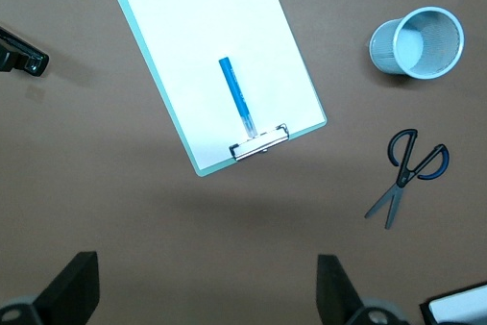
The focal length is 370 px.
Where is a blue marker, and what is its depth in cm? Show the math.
Position in the image: (226, 64)
Endpoints: (223, 58), (253, 137)
Apparent span = sqrt((253 - 223)^2 + (137 - 58)^2) = 85 px
Physical span ≈ 13.0 cm
Distance from the camera = focal length * physical span / apparent span = 370 * 13.0 / 85 = 56.6 cm
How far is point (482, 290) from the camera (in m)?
0.587
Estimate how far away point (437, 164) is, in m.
0.582
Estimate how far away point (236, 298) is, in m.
0.620
